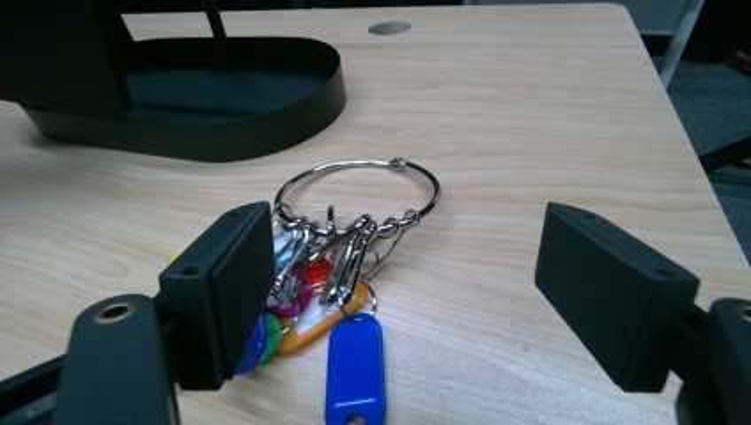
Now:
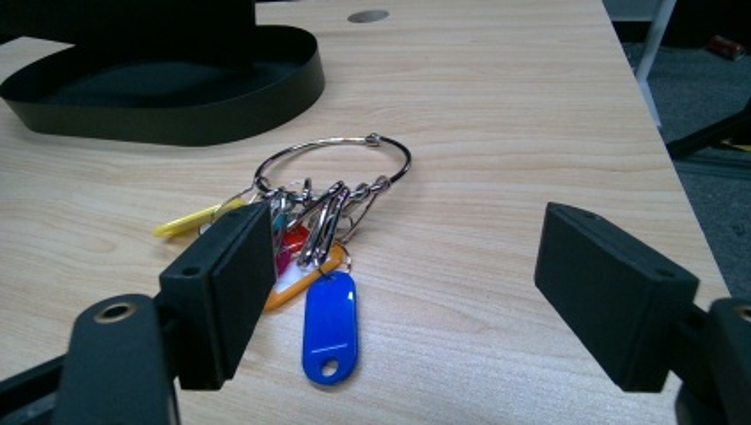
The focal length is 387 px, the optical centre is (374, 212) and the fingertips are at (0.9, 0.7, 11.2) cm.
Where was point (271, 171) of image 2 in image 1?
[291, 194]
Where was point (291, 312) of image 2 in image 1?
[312, 356]
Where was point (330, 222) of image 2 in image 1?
[355, 258]
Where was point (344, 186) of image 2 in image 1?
[371, 220]
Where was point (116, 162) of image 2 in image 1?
[131, 175]
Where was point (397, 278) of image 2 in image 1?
[426, 323]
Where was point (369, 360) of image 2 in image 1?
[398, 418]
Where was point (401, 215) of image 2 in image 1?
[428, 249]
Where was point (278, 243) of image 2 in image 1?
[300, 277]
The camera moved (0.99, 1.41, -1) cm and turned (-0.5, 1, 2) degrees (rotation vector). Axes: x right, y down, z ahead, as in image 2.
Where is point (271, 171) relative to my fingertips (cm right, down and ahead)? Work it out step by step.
In image 1: (291, 194)
Lens distortion: small
With the camera's turn undone = (291, 194) rotated by (0.5, -1, -2) degrees = (283, 194)
Disparity in y = 194 − 171 = 23 px
Pixels from centre = 194 − 212 = -18 px
Depth = (focal length × move down − pixels from centre × move ahead) ÷ disparity = (387 × 1.41 − (-18) × (-1)) ÷ 23 = (545.67 − 18) ÷ 23 = 527.67 ÷ 23 = 22.9 cm
Right of the camera = (x − centre x) × depth ÷ focal length = (271 − 374) × 22.9 ÷ 387 = -6.1 cm
Down from the camera = (y − centre y) × depth ÷ focal length = (171 − 212) × 22.9 ÷ 387 = -2.4 cm
From the fingertips = (right, down, depth) − fingertips = (-6.1, -2.4, 22.9) − (0.9, 0.7, 11.2) = (-7.0, -3.1, 11.7) cm
Between the fingers? no
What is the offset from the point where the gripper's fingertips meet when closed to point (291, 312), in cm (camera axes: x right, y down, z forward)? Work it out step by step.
In image 1: (312, 356)
Lens distortion: small
With the camera's turn undone = (312, 356) rotated by (0.5, -1, -2) degrees = (310, 355)
Disparity in y = 355 − 312 = 43 px
Pixels from centre = 355 − 212 = 143 px
Depth = (focal length × move down − pixels from centre × move ahead) ÷ disparity = (387 × 1.41 − 143 × (-1)) ÷ 43 = (545.67 − (-143)) ÷ 43 = 688.67 ÷ 43 = 16.0 cm
Right of the camera = (x − centre x) × depth ÷ focal length = (291 − 374) × 16.0 ÷ 387 = -3.4 cm
Down from the camera = (y − centre y) × depth ÷ focal length = (312 − 212) × 16.0 ÷ 387 = 4.1 cm
From the fingertips = (right, down, depth) − fingertips = (-3.4, 4.1, 16.0) − (0.9, 0.7, 11.2) = (-4.3, 3.4, 4.8) cm
Between the fingers? no
